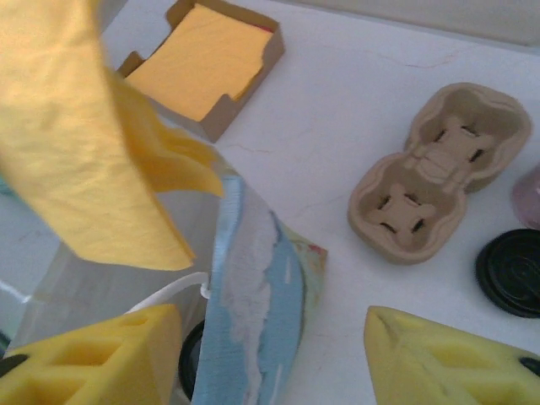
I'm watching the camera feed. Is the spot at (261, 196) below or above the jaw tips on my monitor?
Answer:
Above.
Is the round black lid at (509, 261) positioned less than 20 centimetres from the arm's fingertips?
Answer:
Nope.
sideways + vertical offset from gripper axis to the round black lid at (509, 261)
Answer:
Right 26.0 centimetres, down 14.6 centimetres.
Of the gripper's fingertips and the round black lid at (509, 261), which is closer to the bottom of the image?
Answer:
The gripper's fingertips.
